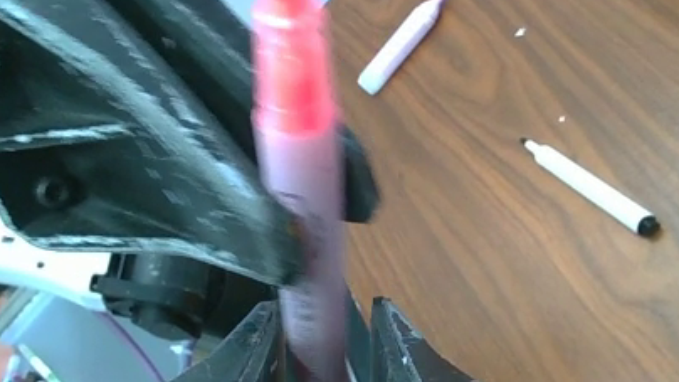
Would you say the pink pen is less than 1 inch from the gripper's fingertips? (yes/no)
No
